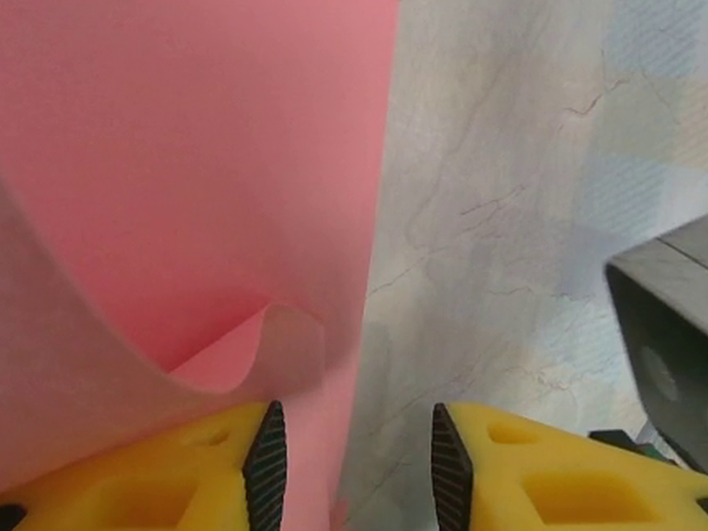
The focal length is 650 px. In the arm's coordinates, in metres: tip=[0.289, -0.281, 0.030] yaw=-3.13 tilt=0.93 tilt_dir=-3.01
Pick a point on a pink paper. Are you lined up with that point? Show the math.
Pink paper: at (115, 25)
Where the gripper would land if it went straight down: (284, 399)
Error right in the image ≈ -0.021 m
Error up in the image ≈ 0.058 m
Image right, in the arm's axes = (cos(yaw), sin(yaw)) = (cos(-3.13), sin(-3.13)) = (-1.000, -0.012)
Image up, in the arm's axes = (-sin(yaw), cos(yaw)) = (0.012, -1.000)
Move = error right · image right + error up · image up = -0.021 · (-1.000, -0.012) + 0.058 · (0.012, -1.000) = (0.022, -0.058) m
Goal = tip + move = (0.289, -0.281) + (0.022, -0.058) = (0.311, -0.339) m
Distance to move = √(0.022² + (-0.058)²) = 0.062 m
Lined up (within 0.02 m)? 0.062 ≥ 0.02, so no
